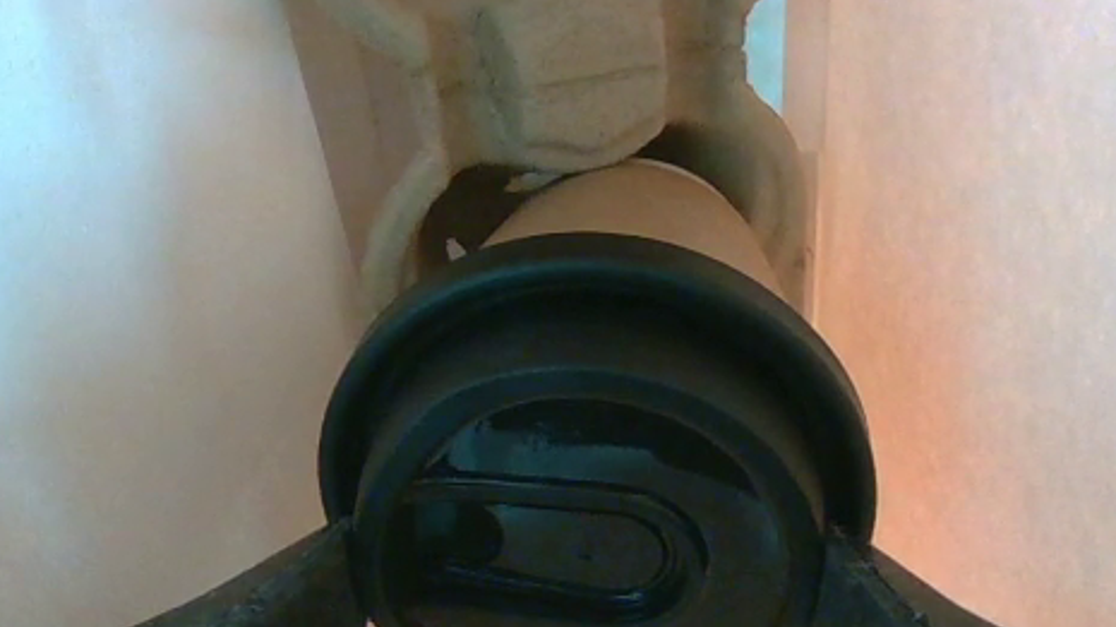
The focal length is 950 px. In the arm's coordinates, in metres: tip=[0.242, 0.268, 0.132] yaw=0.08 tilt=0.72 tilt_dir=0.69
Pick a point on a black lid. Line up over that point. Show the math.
Black lid: at (586, 488)
Spot straight below the gripper: (584, 547)
Error right in the picture ≈ -0.006 m
Error up in the picture ≈ 0.018 m
Picture right, in the arm's axes = (cos(yaw), sin(yaw)) = (cos(0.08), sin(0.08)) = (0.997, 0.080)
Picture up, in the arm's axes = (-sin(yaw), cos(yaw)) = (-0.080, 0.997)
Move = error right · picture right + error up · picture up = -0.006 · (0.997, 0.080) + 0.018 · (-0.080, 0.997) = (-0.007, 0.017) m
Goal = tip + move = (0.242, 0.268) + (-0.007, 0.017) = (0.235, 0.285) m
Length of the move = √((-0.007)² + 0.017²) = 0.018 m
Lined up already (within 0.02 m)? 0.018 < 0.02, so yes
